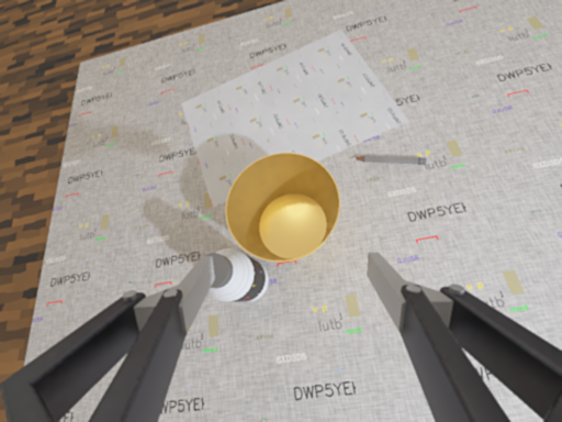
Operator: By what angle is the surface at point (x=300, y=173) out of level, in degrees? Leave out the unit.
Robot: 80
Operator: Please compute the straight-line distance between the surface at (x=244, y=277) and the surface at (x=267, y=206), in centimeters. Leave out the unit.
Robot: 13
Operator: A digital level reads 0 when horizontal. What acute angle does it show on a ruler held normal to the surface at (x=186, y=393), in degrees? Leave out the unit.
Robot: 90
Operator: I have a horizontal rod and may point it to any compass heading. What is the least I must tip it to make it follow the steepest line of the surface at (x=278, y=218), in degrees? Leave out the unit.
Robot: 0
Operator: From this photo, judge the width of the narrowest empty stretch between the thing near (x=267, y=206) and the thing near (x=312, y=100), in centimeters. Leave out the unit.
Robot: 3
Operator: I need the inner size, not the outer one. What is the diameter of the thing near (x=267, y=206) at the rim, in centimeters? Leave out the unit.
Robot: 12
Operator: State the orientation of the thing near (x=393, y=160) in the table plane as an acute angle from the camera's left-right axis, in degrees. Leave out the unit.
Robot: 9
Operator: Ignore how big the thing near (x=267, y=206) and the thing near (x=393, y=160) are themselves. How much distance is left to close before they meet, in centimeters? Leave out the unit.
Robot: 7
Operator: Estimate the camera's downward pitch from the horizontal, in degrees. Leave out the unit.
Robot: 68
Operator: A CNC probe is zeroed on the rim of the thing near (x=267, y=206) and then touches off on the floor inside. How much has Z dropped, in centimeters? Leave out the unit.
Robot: 8
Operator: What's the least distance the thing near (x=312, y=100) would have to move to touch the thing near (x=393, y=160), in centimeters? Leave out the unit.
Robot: 2
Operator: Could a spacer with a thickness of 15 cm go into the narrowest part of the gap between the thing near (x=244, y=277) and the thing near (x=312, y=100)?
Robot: no
